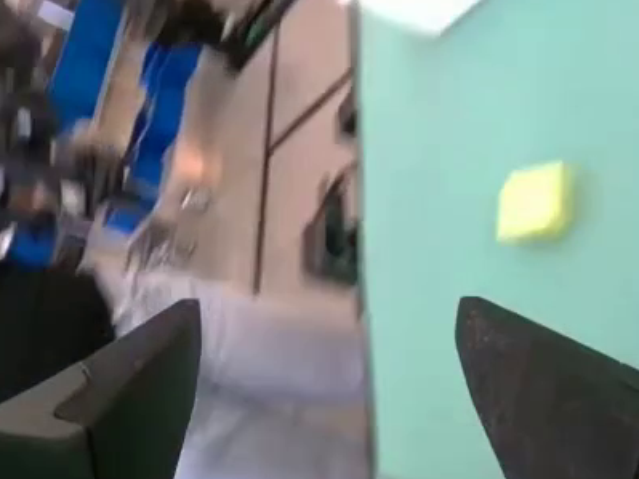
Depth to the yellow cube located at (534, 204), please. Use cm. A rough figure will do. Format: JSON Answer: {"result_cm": 27}
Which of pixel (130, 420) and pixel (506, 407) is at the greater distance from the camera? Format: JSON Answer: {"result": "pixel (506, 407)"}
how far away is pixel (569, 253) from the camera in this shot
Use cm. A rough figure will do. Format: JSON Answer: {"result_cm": 26}
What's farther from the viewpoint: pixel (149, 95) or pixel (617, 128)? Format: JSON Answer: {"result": "pixel (149, 95)"}
